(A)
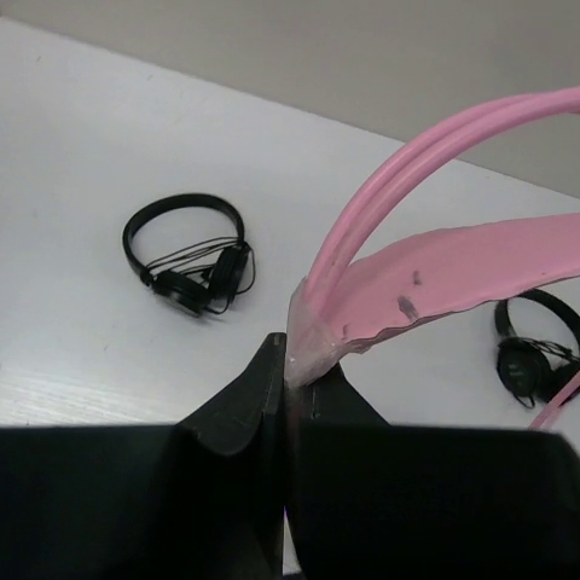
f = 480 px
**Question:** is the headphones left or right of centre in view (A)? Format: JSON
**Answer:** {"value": "left"}

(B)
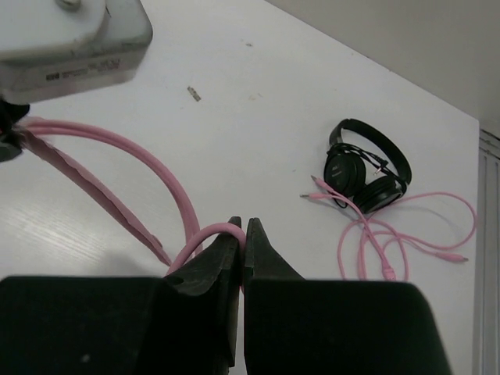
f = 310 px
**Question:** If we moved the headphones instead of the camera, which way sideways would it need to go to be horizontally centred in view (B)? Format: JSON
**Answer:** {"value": "left"}

